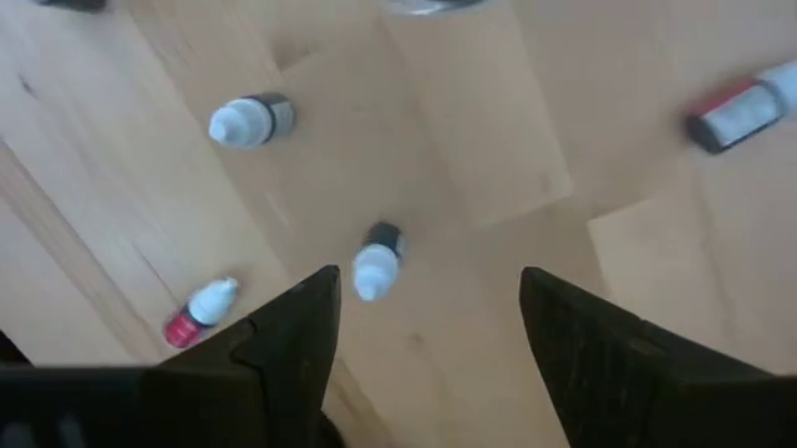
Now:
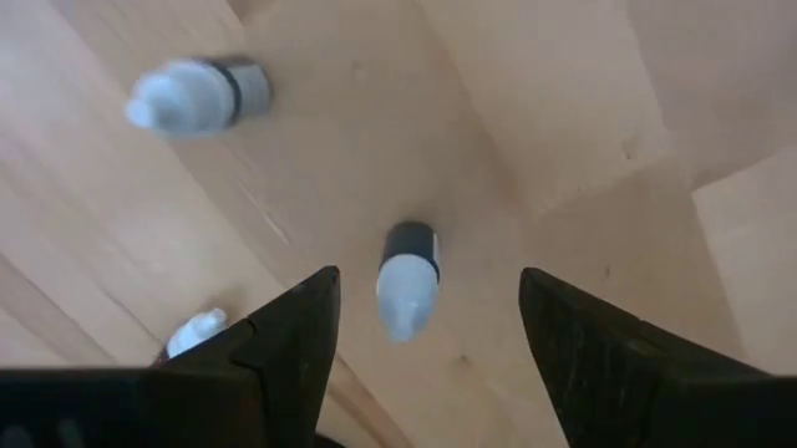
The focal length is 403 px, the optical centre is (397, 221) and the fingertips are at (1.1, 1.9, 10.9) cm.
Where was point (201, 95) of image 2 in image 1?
[253, 121]
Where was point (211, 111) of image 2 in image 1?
[257, 132]
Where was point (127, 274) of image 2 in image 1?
[163, 245]
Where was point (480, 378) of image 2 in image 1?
[429, 355]
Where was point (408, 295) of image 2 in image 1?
[377, 275]
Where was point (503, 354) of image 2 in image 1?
[448, 335]
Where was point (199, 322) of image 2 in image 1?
[218, 286]
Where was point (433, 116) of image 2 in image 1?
[407, 149]
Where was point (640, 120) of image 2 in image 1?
[551, 166]
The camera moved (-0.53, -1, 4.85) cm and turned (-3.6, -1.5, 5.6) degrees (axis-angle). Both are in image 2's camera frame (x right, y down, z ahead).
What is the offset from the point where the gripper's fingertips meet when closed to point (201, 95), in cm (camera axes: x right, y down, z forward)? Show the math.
Same point in image 1: (253, 121)
Lens distortion: small
Corrected for the turn = (253, 121) rotated by (3.6, 1.5, -5.6) degrees = (252, 109)
Disparity in x = 252 - 201 = 51 px
Pixels from centre = 252 - 397 = -145 px
Depth = (focal length * move right - pixels from centre * move ahead) / disparity = (403 * (-0.53) - (-145) * 4.85) / 51 = (-213.59 - (-703.25)) / 51 = 489.66 / 51 = 9.6 cm
Right of the camera = (x - centre x) * depth / focal length = (201 - 397) * 9.6 / 403 = -4.7 cm
Down from the camera = (y - centre y) * depth / focal length = (95 - 221) * 9.6 / 403 = -3.0 cm
Offset = (right, down, depth) - fingertips = (-4.7, -3.0, 9.6) - (1.1, 1.9, 10.9) = (-5.8, -4.9, -1.3) cm
Between the fingers? no
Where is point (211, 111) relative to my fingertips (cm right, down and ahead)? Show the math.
Same point in image 1: (257, 132)
Lens distortion: small
Corrected for the turn = (257, 132) rotated by (3.6, 1.5, -5.6) degrees = (257, 120)
Disparity in x = 257 - 211 = 46 px
Pixels from centre = 257 - 397 = -140 px
Depth = (focal length * move right - pixels from centre * move ahead) / disparity = (403 * (-0.53) - (-140) * 4.85) / 46 = (-213.59 - (-679)) / 46 = 465.41 / 46 = 10.1 cm
Right of the camera = (x - centre x) * depth / focal length = (211 - 397) * 10.1 / 403 = -4.7 cm
Down from the camera = (y - centre y) * depth / focal length = (111 - 221) * 10.1 / 403 = -2.8 cm
Offset = (right, down, depth) - fingertips = (-4.7, -2.8, 10.1) - (1.1, 1.9, 10.9) = (-5.8, -4.7, -0.8) cm
Between the fingers? no
